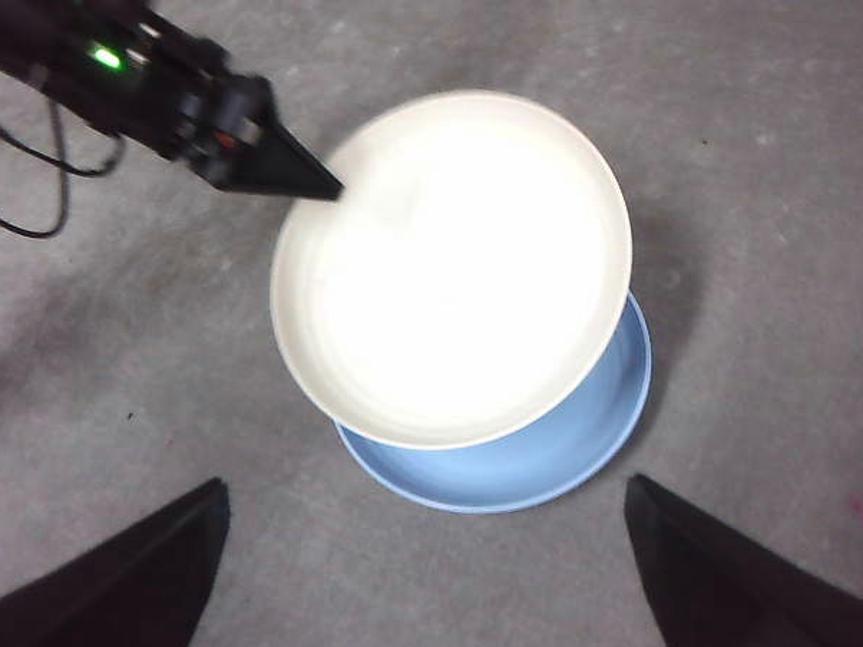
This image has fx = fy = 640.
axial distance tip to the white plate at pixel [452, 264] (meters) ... 0.258
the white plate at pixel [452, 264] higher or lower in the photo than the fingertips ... higher
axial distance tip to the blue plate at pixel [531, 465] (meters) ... 0.219
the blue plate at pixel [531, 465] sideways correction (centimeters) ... right by 6.0
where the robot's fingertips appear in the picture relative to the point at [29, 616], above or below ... above
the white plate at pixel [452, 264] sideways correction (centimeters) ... right by 1.4
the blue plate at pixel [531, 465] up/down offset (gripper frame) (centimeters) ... down by 13.0
